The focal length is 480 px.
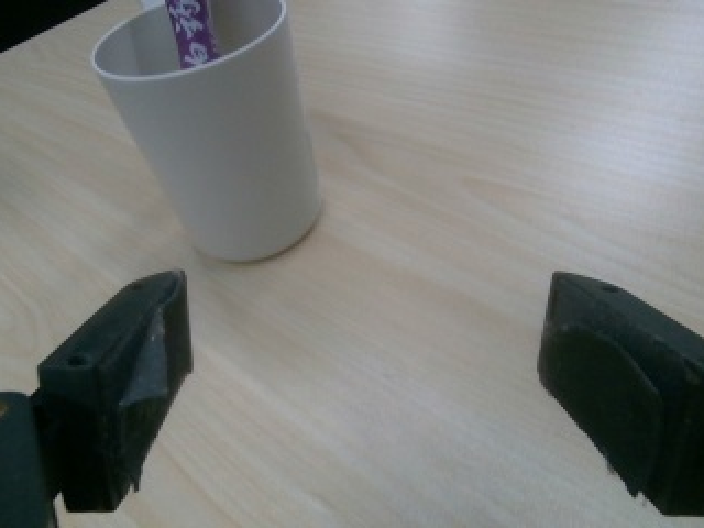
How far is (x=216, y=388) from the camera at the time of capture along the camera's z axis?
0.187 m

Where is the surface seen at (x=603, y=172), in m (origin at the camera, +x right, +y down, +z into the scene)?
(0.121, -0.044, 0.237)

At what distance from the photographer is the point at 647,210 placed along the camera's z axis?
21.8cm

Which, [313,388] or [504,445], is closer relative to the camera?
[504,445]

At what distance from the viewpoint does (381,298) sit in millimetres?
206

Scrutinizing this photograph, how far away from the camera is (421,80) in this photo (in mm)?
319

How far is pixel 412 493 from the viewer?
153mm

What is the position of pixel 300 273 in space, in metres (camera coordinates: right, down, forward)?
(-0.024, 0.005, 0.220)

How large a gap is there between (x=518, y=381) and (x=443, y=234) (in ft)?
0.253

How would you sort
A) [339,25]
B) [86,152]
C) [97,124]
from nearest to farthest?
[86,152]
[97,124]
[339,25]

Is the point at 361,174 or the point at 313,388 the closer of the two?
the point at 313,388

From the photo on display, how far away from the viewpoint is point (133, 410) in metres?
0.071

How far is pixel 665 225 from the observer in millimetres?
211

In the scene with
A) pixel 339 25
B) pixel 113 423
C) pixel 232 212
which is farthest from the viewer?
pixel 339 25

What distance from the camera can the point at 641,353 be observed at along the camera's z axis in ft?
0.247

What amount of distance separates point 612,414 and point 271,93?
0.483 feet

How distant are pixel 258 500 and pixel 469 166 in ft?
0.612

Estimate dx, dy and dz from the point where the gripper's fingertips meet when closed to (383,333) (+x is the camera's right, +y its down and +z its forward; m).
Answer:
(0.011, 0.021, 0.082)

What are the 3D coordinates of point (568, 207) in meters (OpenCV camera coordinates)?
(0.099, -0.026, 0.225)

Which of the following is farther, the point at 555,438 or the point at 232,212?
the point at 232,212

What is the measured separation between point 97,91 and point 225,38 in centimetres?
23.0

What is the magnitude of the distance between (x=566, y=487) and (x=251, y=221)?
151 mm

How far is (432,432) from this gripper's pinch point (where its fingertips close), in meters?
0.078

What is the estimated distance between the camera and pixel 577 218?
0.220 meters

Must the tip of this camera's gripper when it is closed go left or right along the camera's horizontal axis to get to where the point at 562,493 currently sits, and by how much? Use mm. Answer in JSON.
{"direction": "right", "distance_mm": 62}

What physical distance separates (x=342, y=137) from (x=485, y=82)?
3.91 inches

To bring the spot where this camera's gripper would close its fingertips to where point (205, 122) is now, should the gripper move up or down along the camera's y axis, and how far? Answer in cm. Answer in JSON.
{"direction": "up", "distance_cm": 5.7}
